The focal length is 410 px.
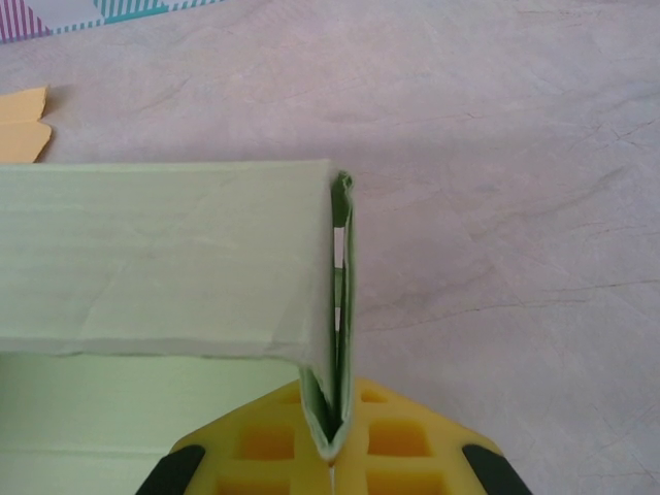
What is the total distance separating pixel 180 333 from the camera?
0.057 meters

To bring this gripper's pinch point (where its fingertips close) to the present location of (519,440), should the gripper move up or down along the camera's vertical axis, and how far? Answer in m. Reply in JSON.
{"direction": "down", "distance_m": 0.053}

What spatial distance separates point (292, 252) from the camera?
6.7 cm

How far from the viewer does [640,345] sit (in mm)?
188

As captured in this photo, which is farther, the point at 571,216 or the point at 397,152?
the point at 397,152

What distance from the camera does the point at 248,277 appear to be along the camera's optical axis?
0.209 ft

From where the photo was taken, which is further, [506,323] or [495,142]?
[495,142]

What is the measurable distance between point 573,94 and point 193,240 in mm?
285

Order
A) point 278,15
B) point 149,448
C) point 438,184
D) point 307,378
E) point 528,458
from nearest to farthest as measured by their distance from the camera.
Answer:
point 307,378, point 149,448, point 528,458, point 438,184, point 278,15

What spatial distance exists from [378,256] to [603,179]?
0.444 ft

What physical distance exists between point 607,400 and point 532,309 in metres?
0.050

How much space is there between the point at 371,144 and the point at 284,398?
233 mm

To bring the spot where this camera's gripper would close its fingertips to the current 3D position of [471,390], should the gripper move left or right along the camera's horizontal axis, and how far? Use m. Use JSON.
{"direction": "right", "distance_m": 0.070}

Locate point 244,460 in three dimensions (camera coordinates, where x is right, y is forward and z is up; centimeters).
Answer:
(-1.2, 6.2, -3.2)

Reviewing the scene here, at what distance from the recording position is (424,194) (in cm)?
25.5

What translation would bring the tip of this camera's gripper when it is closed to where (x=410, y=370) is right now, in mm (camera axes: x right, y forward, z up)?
(43, 116, -28)

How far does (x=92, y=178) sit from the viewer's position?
0.262 feet

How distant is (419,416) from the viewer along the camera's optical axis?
0.236 ft

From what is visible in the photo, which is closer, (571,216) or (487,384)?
(487,384)

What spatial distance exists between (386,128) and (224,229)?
24.1 cm

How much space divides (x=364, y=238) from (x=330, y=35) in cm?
20.8

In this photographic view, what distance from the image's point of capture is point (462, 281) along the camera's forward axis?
0.734 feet

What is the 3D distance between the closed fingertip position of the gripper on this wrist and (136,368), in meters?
0.095

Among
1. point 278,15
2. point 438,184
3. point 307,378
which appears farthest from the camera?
point 278,15

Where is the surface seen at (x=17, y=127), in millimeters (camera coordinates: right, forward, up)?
(-313, 407, 123)

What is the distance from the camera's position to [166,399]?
0.489 feet

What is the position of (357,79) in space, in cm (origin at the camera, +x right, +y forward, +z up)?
(2.5, 31.8, 13.3)
